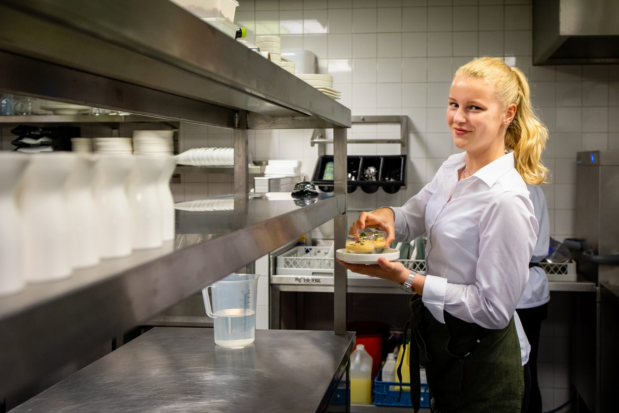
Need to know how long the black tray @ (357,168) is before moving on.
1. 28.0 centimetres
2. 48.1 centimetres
2
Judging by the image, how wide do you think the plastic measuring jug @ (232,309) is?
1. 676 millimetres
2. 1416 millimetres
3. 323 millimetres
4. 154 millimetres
4
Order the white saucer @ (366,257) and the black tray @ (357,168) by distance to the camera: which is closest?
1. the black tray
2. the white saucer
2
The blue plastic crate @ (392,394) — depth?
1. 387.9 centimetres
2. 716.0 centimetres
1
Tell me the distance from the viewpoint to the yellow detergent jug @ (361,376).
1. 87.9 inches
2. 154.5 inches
2
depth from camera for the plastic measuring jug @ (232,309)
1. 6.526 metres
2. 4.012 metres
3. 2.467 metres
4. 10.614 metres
3
